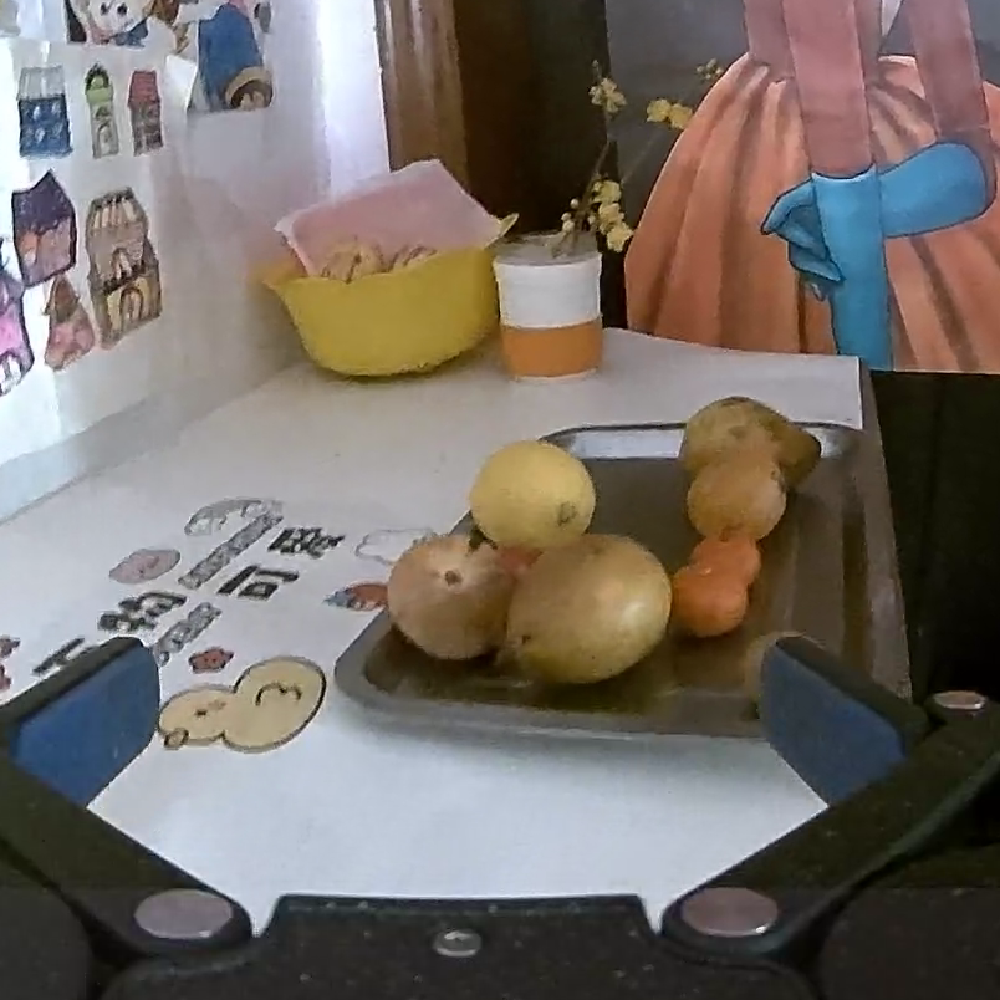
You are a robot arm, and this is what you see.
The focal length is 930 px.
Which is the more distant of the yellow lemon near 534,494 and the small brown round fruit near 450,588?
The yellow lemon
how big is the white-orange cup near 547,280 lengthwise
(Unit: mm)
Approx. 111 millimeters
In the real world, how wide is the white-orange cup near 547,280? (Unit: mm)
Approx. 78 millimeters
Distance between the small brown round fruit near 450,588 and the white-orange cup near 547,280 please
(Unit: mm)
Approx. 386 millimeters
